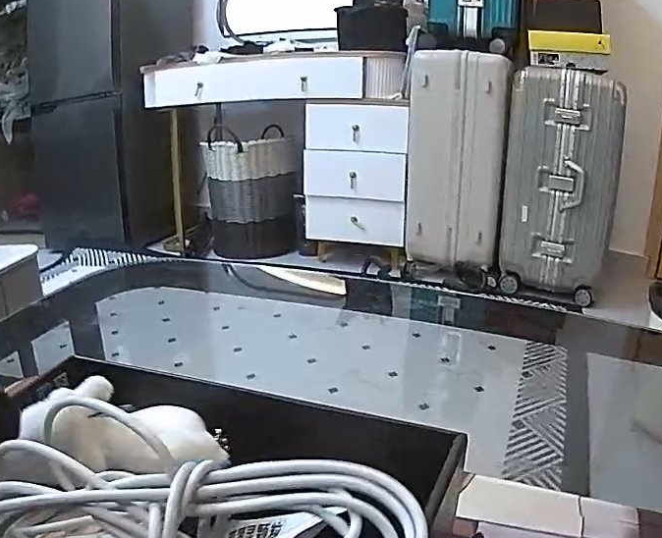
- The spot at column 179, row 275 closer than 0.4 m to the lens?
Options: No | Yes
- No
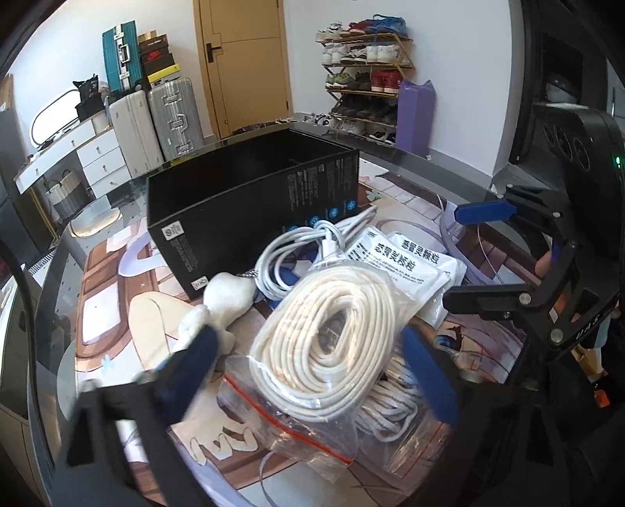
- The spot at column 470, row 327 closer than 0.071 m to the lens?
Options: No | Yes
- No
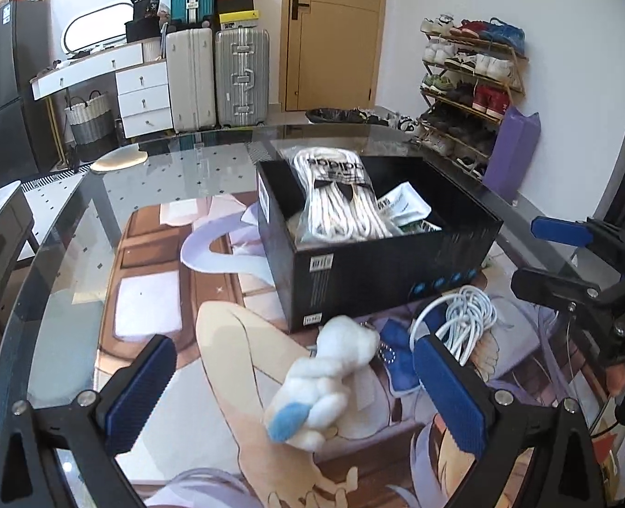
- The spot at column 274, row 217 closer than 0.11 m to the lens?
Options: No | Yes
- No
